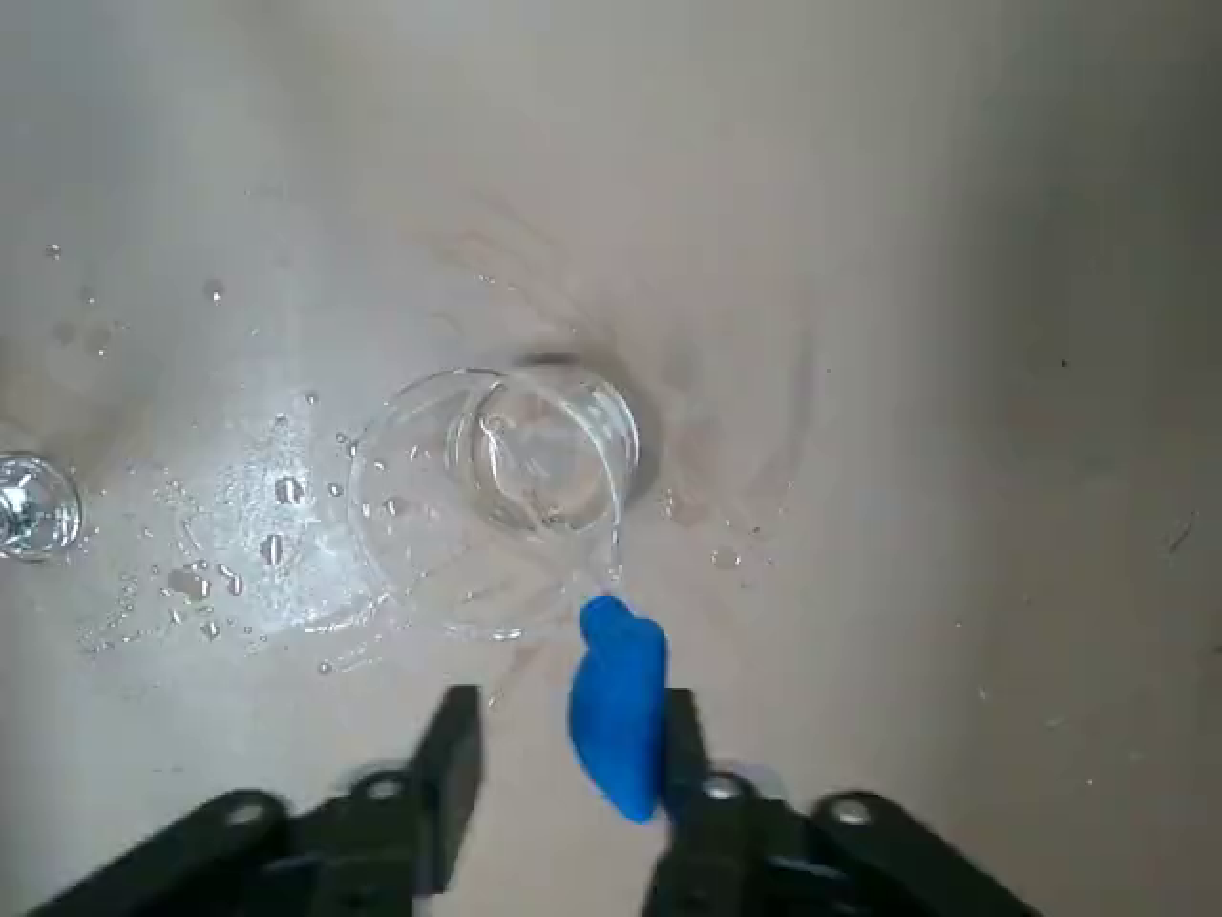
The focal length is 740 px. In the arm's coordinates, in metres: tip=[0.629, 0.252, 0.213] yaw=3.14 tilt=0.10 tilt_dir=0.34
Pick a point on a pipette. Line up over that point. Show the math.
Pipette: pixel (617, 702)
Going straight down, the gripper lands at: (573, 720)
Error right in the picture ~ 0.011 m
Error up in the picture ~ 0.013 m
Picture right, in the arm's axes = (cos(yaw), sin(yaw)) = (cos(3.14), sin(3.14)) = (-1.000, 0.002)
Picture up, in the arm's axes = (-sin(yaw), cos(yaw)) = (-0.002, -1.000)
Move = error right * picture right + error up * picture up = 0.011 * (-1.000, 0.002) + 0.013 * (-0.002, -1.000) = (-0.011, -0.013) m
Goal = tip + move = (0.629, 0.252) + (-0.011, -0.013) = (0.618, 0.239) m
Length of the move = sqrt((-0.011)**2 + (-0.013)**2) = 0.017 m
Lined up to begin with (within 0.02 m)? 0.017 < 0.02, so yes
